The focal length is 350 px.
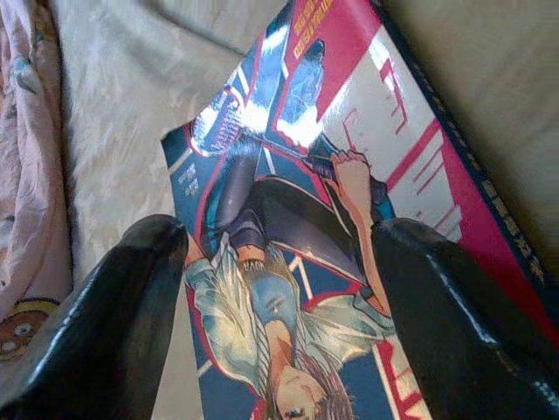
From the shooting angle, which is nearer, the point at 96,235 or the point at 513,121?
the point at 513,121

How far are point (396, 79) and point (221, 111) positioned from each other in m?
0.11

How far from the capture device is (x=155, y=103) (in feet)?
1.01

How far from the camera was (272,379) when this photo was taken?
0.483 feet

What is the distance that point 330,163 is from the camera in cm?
13.7

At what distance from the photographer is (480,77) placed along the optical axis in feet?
0.34

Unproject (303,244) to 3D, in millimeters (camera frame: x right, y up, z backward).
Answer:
(11, -15, -144)

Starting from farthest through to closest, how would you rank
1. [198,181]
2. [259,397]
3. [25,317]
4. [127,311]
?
[25,317] → [198,181] → [259,397] → [127,311]

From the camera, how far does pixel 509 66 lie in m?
0.10

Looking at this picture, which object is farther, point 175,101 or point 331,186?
point 175,101

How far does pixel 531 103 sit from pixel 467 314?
67 millimetres

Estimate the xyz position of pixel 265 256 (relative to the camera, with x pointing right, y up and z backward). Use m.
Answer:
(-0.005, -0.023, -0.160)

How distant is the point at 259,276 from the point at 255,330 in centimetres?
2.4

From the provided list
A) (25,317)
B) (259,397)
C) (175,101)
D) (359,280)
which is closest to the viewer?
(359,280)

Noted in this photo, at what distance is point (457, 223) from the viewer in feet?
0.32

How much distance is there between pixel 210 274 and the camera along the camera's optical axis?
184 mm

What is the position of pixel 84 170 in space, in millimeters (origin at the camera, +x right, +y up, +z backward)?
(-243, 47, -445)

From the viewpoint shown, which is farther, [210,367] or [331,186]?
[210,367]

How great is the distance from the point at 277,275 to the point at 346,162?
0.06 metres

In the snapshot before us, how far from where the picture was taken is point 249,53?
18.4 cm

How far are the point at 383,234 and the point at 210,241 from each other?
11.4 cm

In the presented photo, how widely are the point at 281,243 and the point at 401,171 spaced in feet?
0.20

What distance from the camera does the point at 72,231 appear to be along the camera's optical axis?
16.71 inches
